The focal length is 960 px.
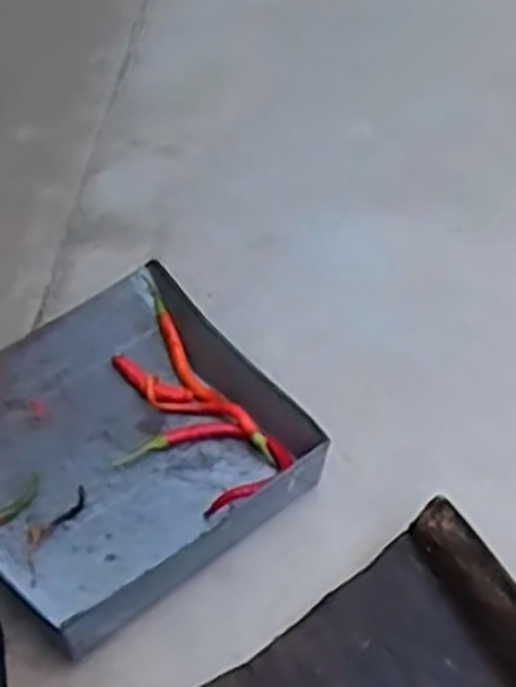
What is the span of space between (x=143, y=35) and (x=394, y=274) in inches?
16.55

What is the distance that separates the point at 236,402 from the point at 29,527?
0.191 meters

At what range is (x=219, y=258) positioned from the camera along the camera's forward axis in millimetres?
903

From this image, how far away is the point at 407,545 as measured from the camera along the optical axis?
2.201ft

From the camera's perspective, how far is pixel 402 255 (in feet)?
2.962

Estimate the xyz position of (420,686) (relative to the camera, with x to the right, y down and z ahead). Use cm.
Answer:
(10.8, 22.8, 62.6)

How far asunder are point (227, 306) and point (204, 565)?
26.6cm

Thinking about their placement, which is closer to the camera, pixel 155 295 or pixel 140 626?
pixel 140 626

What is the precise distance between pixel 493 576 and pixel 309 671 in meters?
0.138

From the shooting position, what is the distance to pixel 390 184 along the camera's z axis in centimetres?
97.1

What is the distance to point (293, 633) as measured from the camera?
64.9 centimetres

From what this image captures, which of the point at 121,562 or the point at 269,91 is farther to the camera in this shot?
the point at 269,91

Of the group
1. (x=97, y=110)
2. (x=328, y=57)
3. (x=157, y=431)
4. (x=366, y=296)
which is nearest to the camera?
(x=157, y=431)

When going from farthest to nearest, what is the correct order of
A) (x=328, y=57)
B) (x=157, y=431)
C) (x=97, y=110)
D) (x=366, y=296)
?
(x=328, y=57)
(x=97, y=110)
(x=366, y=296)
(x=157, y=431)

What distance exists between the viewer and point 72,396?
2.523 ft

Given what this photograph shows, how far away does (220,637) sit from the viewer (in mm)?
646

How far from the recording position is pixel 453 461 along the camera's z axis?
74.3 centimetres

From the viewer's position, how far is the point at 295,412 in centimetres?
73.3

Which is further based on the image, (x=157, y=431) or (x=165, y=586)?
(x=157, y=431)

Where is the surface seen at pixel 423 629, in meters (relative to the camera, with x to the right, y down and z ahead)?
(0.113, 0.194, 0.643)

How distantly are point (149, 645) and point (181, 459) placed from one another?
0.152 meters

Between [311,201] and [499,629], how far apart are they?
48.0 centimetres

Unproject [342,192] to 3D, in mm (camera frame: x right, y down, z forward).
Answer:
(83, -147, 962)
